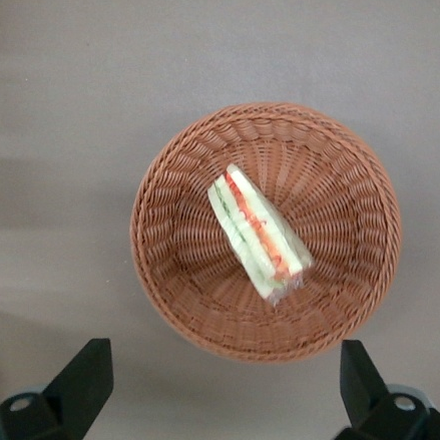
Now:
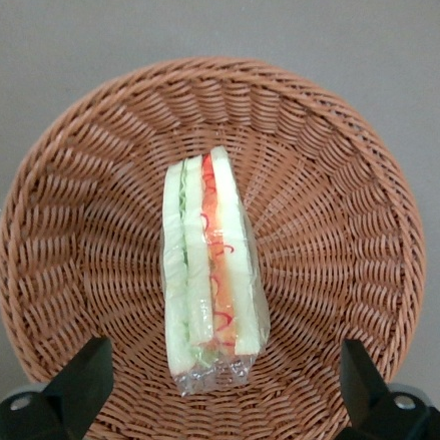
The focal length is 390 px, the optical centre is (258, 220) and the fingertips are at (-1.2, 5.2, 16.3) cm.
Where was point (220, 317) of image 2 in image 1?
[275, 260]
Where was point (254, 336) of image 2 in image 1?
[297, 261]
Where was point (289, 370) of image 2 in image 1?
[340, 274]
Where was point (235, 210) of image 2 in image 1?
[256, 199]
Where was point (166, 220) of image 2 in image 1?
[222, 222]
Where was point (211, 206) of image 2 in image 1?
[243, 203]
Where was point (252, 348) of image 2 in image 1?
[298, 268]
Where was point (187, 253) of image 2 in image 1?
[243, 235]
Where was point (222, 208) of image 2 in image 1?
[249, 201]
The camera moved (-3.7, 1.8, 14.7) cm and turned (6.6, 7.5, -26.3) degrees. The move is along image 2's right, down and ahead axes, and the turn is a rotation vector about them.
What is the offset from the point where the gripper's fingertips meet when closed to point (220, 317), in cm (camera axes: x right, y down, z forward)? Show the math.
In image 1: (275, 260)
Lens distortion: small
Without the rotation = (275, 260) rotated by (-6.6, -7.5, 26.3) degrees = (195, 297)
Disparity in x = 195 − 220 = -25 px
Pixels from centre = 195 − 258 = -63 px
Depth = (focal length × move right − pixels from centre × move ahead) ÷ disparity = (390 × (-3.7) − (-63) × 14.7) ÷ (-25) = (-1443 − (-926.1)) ÷ (-25) = -516.9 ÷ (-25) = 20.7 cm
Right of the camera = (x − centre x) × depth ÷ focal length = (220 − 258) × 20.7 ÷ 390 = -2.0 cm
Down from the camera = (y − centre y) × depth ÷ focal length = (317 − 220) × 20.7 ÷ 390 = 5.1 cm
From the fingertips = (right, down, depth) − fingertips = (-2.0, 5.1, 20.7) − (-1.2, 5.2, 16.3) = (-0.8, -0.1, 4.4) cm
Between the fingers? no
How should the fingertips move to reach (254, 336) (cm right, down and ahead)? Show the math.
In image 1: (297, 261)
Lens distortion: small
Without the rotation = (297, 261) rotated by (-6.6, -7.5, 26.3) degrees = (215, 307)
Disparity in x = 215 − 254 = -39 px
Pixels from centre = 215 − 258 = -43 px
Depth = (focal length × move right − pixels from centre × move ahead) ÷ disparity = (390 × (-3.7) − (-43) × 14.7) ÷ (-39) = (-1443 − (-632.1)) ÷ (-39) = -810.9 ÷ (-39) = 20.8 cm
Right of the camera = (x − centre x) × depth ÷ focal length = (254 − 258) × 20.8 ÷ 390 = -0.2 cm
Down from the camera = (y − centre y) × depth ÷ focal length = (336 − 220) × 20.8 ÷ 390 = 6.2 cm
From the fingertips = (right, down, depth) − fingertips = (-0.2, 6.2, 20.8) − (-1.2, 5.2, 16.3) = (1.0, 1.0, 4.5) cm
Between the fingers? no
